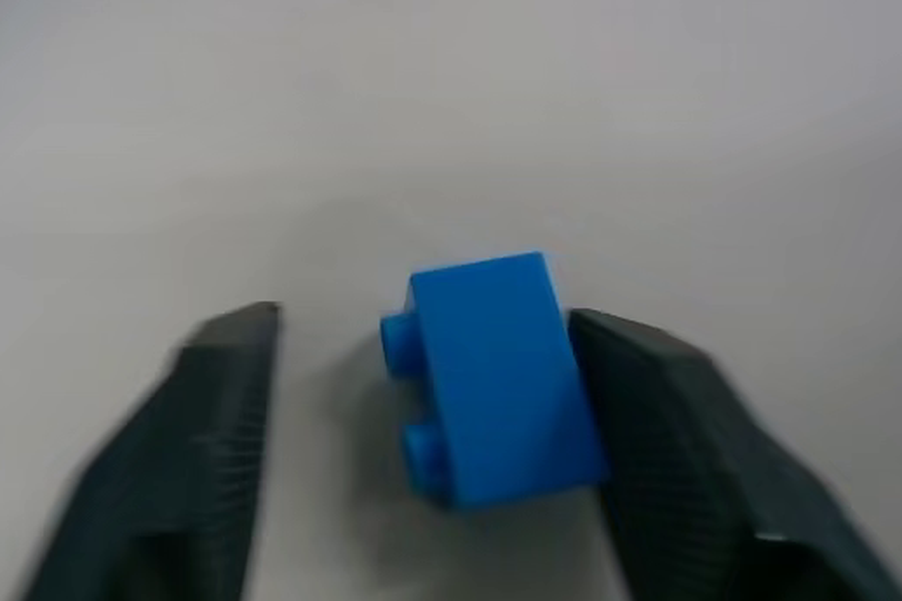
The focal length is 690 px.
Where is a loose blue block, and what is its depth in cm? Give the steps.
Position in the image: (495, 377)
Edge pixels: (464, 266), (513, 501)
Apparent size = √((513 - 464)² + (501 - 266)²) = 240 px
True size ≈ 3.1 cm
Distance = focal length × true size / apparent size = 690 × 3.1 / 240 = 8.9 cm
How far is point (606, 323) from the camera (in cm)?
9.2
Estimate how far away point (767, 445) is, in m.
0.066
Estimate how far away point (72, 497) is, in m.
0.065
